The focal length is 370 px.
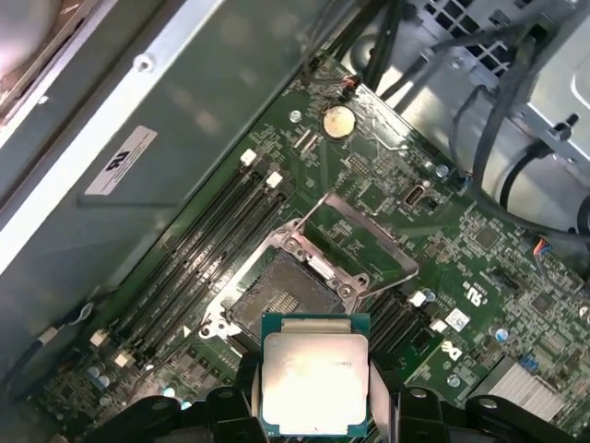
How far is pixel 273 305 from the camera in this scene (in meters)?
0.24

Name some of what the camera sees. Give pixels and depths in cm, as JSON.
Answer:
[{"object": "motherboard socket", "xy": [278, 299], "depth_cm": 24.1}, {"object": "cpu", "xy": [315, 382], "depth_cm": 14.9}]

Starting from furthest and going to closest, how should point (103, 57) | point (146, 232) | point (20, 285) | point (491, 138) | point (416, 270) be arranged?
point (416, 270), point (146, 232), point (491, 138), point (20, 285), point (103, 57)

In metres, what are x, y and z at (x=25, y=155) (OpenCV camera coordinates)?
(-0.065, -0.017, 0.088)

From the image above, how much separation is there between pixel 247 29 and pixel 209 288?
16.0 centimetres

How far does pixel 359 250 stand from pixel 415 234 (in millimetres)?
39

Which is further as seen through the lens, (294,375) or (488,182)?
(488,182)

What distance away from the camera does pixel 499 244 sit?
0.24 meters

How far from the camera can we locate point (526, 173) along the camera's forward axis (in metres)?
0.25

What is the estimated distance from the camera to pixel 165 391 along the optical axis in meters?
0.24

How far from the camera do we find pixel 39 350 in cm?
19.9

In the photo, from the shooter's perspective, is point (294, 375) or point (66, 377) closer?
point (294, 375)

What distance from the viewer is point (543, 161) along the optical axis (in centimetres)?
25.0

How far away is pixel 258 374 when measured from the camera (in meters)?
0.14

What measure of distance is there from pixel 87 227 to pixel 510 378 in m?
0.26

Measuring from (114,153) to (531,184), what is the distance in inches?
10.22

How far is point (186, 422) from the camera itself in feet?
0.34

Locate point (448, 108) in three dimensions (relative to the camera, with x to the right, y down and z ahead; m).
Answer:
(0.106, -0.081, 0.249)
